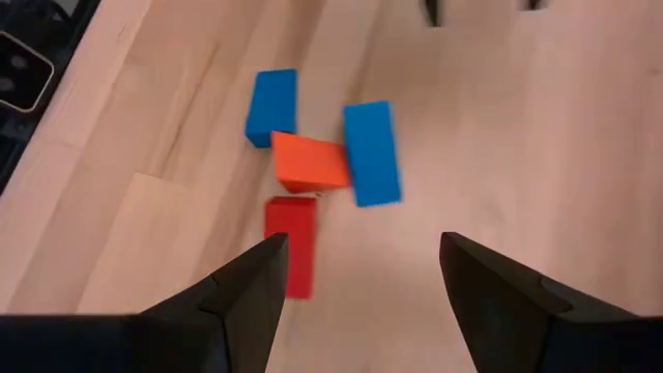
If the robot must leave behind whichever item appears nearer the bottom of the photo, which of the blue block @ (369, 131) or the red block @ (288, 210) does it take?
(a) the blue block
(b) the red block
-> a
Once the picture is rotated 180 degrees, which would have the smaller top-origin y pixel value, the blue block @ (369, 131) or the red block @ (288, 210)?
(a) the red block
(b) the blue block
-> a
